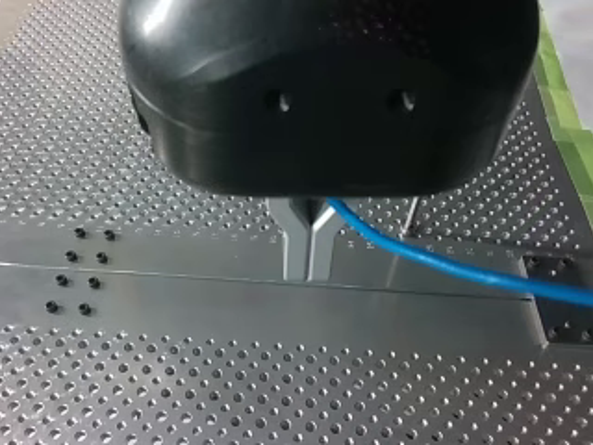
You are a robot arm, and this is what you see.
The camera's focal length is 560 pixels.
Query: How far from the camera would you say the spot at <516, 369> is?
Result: 49.6 cm
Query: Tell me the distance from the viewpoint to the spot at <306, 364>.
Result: 48.4 cm
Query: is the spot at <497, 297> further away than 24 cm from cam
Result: yes
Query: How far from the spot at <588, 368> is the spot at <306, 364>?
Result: 24.5 cm
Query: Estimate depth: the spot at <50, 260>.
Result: 54.0 cm
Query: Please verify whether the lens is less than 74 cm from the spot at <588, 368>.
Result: yes
